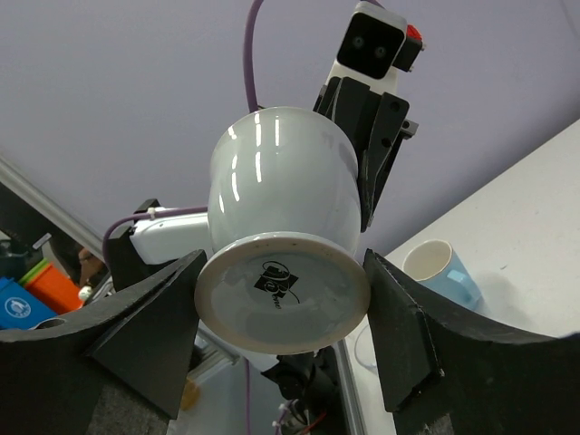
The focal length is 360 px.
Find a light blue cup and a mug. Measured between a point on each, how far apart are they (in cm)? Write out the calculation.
Light blue cup: at (439, 275), depth: about 50.5 cm
Mug: at (283, 289), depth: about 13.8 cm
Gap in the image plane: about 21.6 cm
Depth gap = 50.5 - 13.8 = 36.7 cm
Distance = sqrt(gap in the image plane^2 + depth gap^2) = sqrt(21.6^2 + 36.7^2) = 42.6 cm
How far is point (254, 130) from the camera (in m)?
0.177
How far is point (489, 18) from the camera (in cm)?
67.1
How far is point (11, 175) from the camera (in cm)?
69.3
